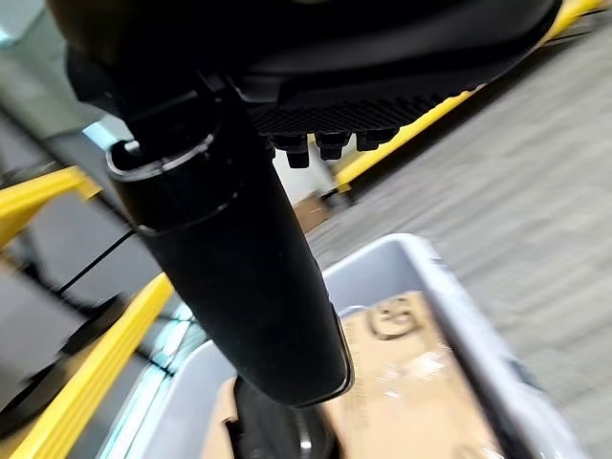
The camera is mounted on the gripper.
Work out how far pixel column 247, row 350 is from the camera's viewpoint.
0.071m
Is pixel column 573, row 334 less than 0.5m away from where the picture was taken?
no
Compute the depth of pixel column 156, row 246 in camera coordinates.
0.055m
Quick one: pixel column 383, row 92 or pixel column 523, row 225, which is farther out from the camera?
pixel column 523, row 225
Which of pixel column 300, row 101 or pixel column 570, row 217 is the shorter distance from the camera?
pixel column 300, row 101
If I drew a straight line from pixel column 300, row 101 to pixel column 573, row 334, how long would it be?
0.857m
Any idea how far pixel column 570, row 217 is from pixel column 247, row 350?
1.136m
